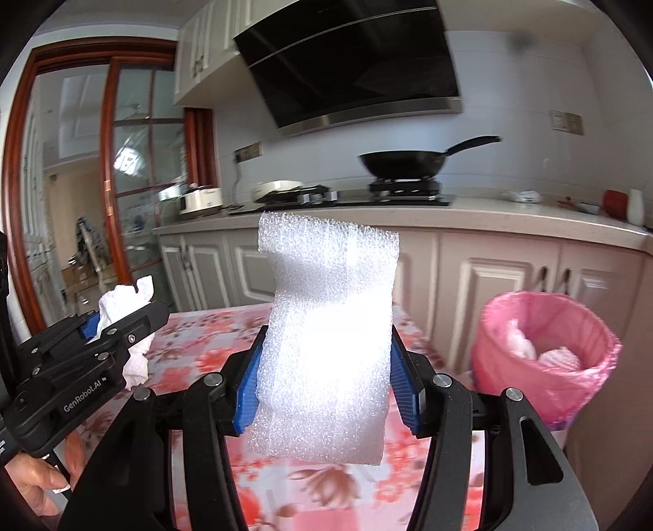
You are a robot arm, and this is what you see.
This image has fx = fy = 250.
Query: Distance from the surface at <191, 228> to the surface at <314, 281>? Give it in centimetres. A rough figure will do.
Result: The distance separating the surface at <314, 281> and the surface at <191, 228> is roughly 108 cm.
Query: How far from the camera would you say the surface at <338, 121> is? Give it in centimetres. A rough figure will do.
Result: The surface at <338, 121> appears at a camera distance of 101 cm.
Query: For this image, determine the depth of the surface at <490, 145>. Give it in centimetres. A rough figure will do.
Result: In camera coordinates, the surface at <490, 145> has a depth of 78 cm.
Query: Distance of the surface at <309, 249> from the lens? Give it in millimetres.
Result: In this image, the depth of the surface at <309, 249> is roughly 94 mm.
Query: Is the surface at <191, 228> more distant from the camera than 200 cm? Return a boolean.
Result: false
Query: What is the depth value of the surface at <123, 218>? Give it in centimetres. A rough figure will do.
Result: The surface at <123, 218> lies at roughly 119 cm from the camera.
